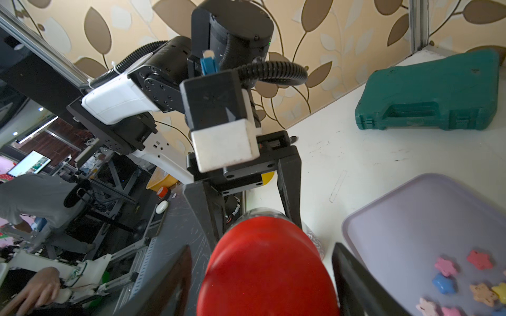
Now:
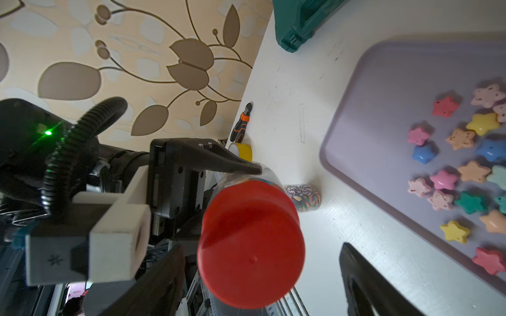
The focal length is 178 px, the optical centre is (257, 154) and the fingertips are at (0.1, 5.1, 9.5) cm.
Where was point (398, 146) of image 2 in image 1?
[423, 263]
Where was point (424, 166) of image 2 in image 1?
[439, 295]
